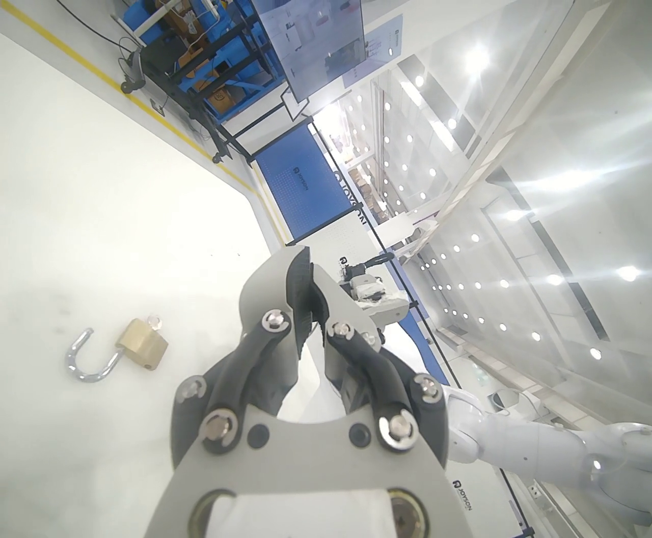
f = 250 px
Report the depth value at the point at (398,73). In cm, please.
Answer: 509.4
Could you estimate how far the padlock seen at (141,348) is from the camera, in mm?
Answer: 236
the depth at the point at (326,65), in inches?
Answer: 90.2
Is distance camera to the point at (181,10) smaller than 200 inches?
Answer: yes
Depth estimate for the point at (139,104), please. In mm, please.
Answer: 1713
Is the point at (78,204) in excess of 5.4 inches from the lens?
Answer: yes
